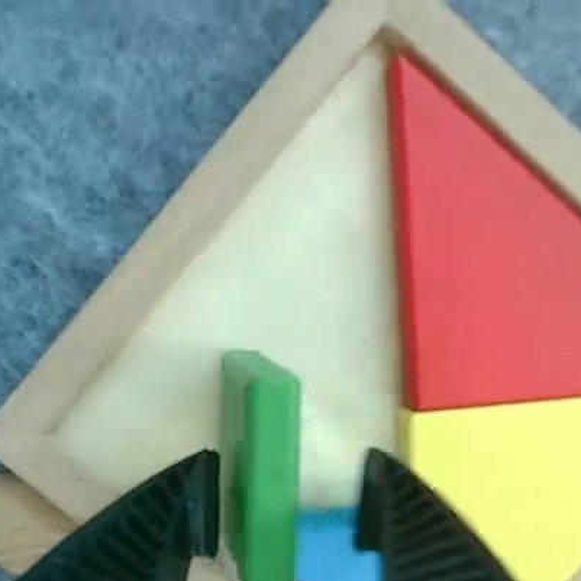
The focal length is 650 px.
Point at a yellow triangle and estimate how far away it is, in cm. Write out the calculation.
Location: (545, 477)
Edges: (554, 400), (570, 579)
Size in pixels = √((570 - 554)² + (579 - 400)²) = 180 px
Real size ≈ 3.8 cm
Depth = focal length × real size / size in pixels = 650 × 3.8 / 180 = 13.7 cm
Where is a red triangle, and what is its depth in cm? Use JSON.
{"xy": [523, 307], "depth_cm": 13.0}
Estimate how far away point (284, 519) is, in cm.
11.3
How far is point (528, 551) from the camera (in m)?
0.136
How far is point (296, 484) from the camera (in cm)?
11.3
